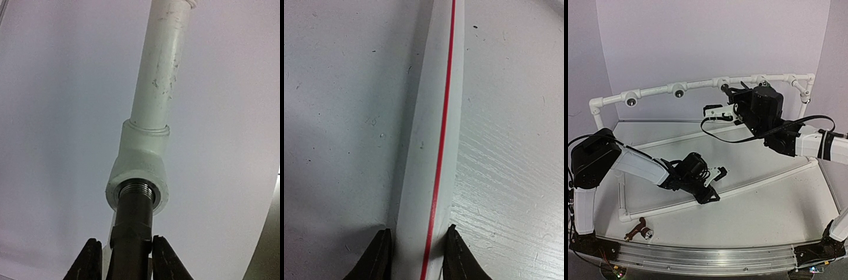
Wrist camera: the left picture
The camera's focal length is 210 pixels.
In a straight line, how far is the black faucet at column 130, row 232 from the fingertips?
roughly 1.4cm
